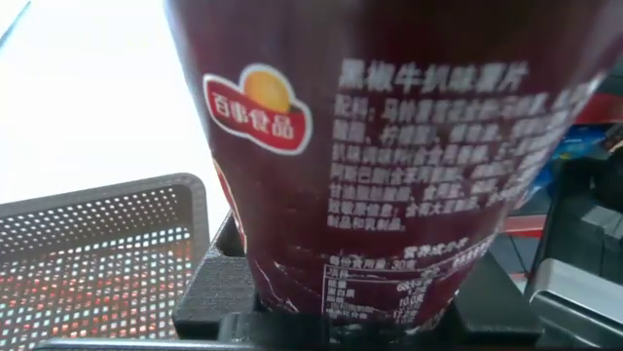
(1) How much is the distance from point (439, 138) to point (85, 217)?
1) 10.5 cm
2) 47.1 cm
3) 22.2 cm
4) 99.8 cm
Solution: 2) 47.1 cm
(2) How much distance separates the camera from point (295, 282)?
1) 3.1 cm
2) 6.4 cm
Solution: 2) 6.4 cm
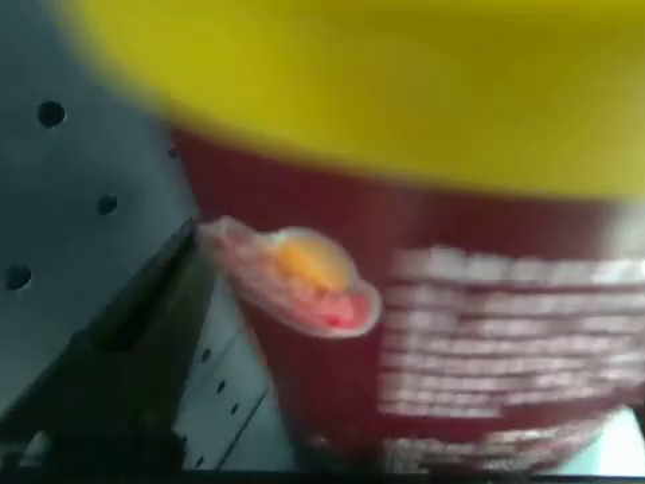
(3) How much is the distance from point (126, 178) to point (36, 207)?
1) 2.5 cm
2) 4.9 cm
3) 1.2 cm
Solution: 1) 2.5 cm
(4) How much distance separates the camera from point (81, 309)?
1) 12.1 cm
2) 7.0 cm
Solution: 1) 12.1 cm
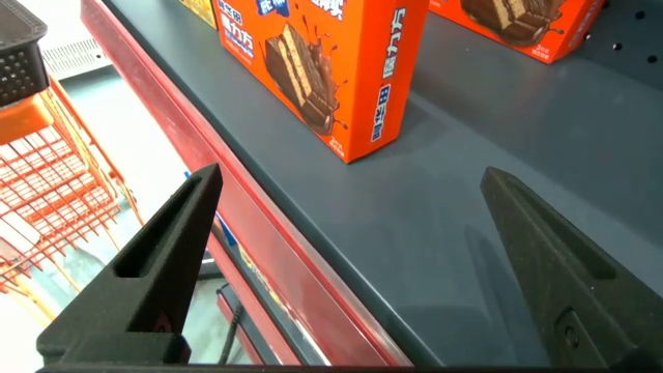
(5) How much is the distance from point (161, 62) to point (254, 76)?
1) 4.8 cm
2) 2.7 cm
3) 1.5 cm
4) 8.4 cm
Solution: 4) 8.4 cm
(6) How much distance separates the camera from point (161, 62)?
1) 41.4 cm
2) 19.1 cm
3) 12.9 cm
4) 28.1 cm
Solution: 4) 28.1 cm
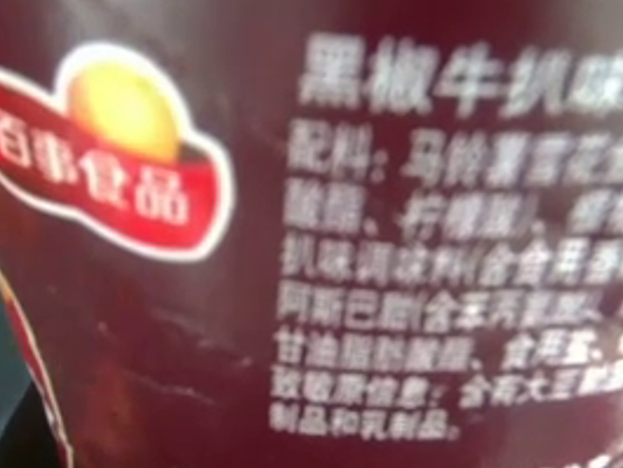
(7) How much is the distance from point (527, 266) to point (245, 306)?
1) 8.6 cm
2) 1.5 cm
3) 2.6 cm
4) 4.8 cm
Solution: 2) 1.5 cm
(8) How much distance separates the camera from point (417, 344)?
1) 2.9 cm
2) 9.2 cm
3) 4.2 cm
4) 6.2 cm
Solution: 3) 4.2 cm
